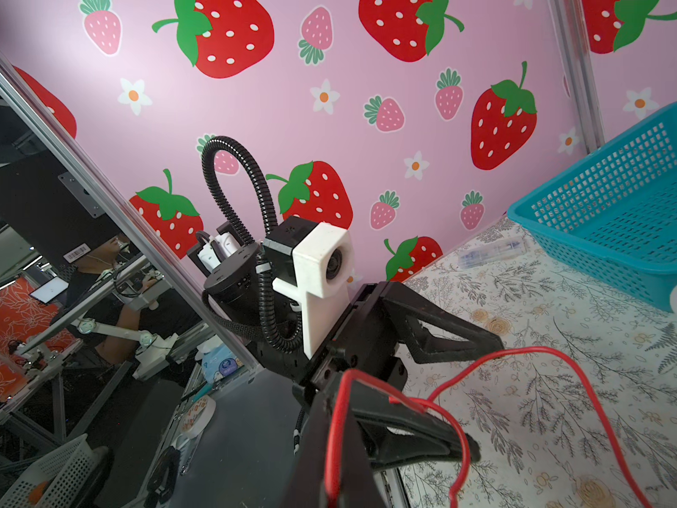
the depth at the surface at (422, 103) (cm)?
63.9 cm
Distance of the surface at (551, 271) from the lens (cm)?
50.4 cm
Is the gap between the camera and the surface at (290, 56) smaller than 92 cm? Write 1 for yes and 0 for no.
1
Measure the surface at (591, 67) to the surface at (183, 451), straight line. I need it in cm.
123.2 cm
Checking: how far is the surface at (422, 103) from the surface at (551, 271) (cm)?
41.3 cm
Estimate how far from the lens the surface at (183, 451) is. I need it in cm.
65.9 cm
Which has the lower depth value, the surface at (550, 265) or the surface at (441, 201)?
the surface at (550, 265)
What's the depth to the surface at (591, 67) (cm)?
63.7 cm
